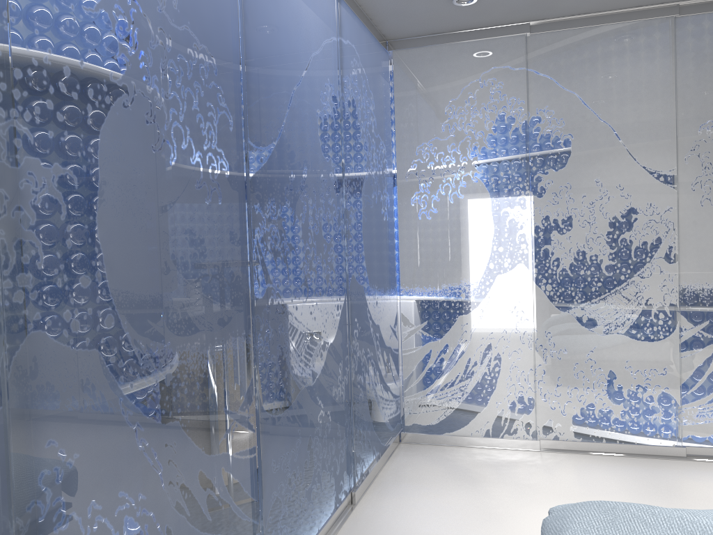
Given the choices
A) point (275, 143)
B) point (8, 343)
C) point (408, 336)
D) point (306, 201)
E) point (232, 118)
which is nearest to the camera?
point (8, 343)

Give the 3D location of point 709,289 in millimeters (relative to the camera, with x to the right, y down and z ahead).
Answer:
(2129, 132, 3721)

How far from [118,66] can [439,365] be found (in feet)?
10.1

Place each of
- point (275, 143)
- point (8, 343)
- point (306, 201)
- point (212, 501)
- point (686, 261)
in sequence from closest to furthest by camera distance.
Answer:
point (8, 343)
point (212, 501)
point (275, 143)
point (306, 201)
point (686, 261)

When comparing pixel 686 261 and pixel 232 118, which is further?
pixel 686 261

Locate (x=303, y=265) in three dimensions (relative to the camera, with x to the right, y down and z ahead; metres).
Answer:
(-0.23, -0.01, 2.72)

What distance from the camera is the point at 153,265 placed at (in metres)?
1.71

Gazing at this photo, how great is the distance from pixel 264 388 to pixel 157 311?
70cm

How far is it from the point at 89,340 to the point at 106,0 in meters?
0.85

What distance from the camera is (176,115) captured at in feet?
6.03

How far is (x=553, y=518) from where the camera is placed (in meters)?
2.03

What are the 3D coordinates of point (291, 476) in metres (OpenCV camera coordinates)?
(-0.27, 0.86, 2.53)

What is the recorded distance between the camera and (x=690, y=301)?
3754mm

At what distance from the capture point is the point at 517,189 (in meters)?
3.97

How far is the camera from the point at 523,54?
3922 mm

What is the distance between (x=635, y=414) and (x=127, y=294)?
3.35 m

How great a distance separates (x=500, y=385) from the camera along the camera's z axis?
4.06 meters

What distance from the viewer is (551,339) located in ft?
13.0

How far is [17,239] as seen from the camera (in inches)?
50.1

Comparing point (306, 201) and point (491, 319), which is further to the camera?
point (491, 319)

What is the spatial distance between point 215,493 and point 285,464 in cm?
51

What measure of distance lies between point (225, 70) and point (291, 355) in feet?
3.75

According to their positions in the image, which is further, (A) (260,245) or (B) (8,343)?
(A) (260,245)
